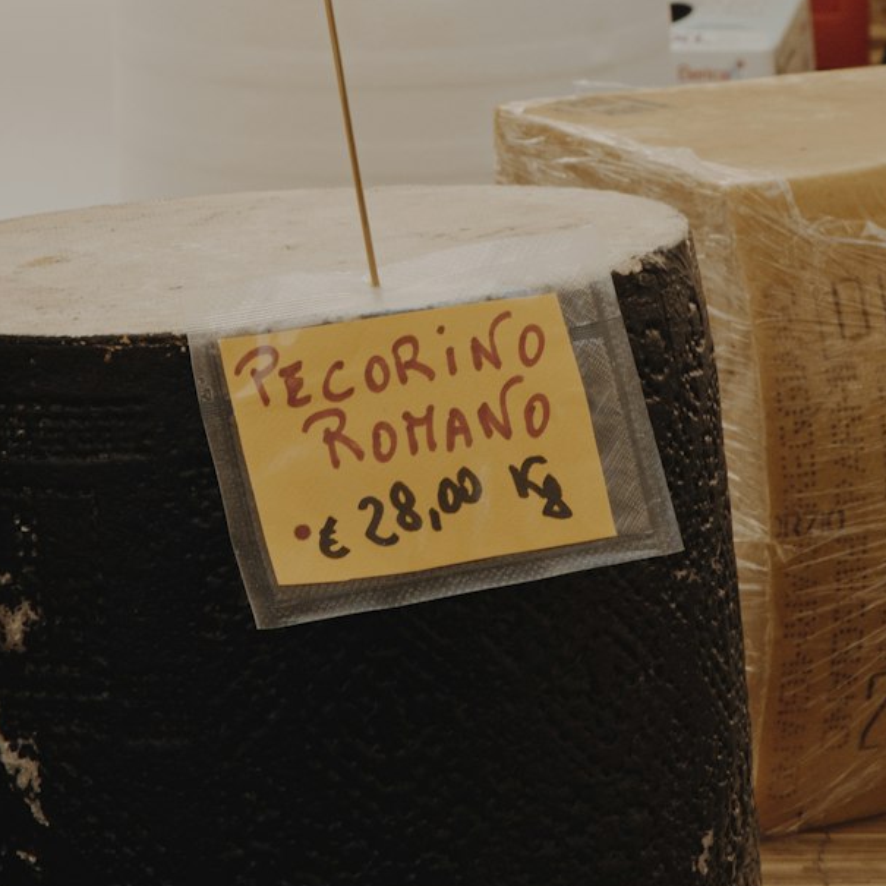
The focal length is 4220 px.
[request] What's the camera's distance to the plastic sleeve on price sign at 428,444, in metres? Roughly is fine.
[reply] Roughly 1.36 metres.
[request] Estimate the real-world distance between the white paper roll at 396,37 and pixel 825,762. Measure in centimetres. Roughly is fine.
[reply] Roughly 37 centimetres.
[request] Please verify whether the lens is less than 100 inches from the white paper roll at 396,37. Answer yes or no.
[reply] Yes.
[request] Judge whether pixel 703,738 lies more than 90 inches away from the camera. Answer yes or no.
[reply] No.
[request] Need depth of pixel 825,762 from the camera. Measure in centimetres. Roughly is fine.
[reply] Roughly 159 centimetres.
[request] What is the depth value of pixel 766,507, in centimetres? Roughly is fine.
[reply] Roughly 156 centimetres.
